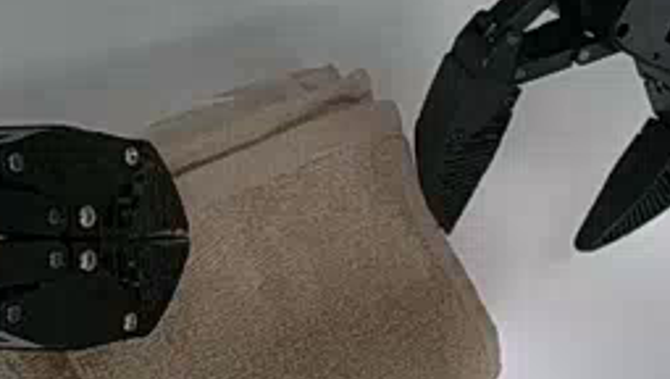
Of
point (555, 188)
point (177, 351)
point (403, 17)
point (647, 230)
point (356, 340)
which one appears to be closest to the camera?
point (177, 351)

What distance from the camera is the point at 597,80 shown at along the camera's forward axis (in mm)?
425

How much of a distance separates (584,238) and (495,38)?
147 millimetres

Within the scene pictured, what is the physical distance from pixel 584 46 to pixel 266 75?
0.142 m

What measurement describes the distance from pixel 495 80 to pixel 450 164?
0.038 meters

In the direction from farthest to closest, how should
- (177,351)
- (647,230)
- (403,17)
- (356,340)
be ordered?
1. (647,230)
2. (403,17)
3. (356,340)
4. (177,351)

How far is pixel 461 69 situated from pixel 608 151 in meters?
0.264

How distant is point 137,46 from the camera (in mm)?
249

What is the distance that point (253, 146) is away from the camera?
0.233 metres

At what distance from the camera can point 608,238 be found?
0.299 metres

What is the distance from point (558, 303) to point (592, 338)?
5.3 centimetres

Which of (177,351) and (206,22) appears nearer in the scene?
(177,351)

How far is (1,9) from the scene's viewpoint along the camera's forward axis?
0.733ft

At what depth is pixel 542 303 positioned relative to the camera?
0.385 m

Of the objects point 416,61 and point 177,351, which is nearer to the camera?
point 177,351

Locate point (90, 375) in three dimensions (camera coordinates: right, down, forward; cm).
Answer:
(-8.3, 6.3, 19.5)

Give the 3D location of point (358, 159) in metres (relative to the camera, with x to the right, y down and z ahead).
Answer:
(0.011, -0.013, 0.251)

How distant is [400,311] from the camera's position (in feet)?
0.833

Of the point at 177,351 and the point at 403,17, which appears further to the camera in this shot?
the point at 403,17

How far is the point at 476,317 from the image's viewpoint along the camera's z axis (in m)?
0.267

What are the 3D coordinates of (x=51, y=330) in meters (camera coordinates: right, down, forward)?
(-0.068, 0.034, 0.140)

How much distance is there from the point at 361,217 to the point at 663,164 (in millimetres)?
157

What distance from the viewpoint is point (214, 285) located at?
0.222 metres
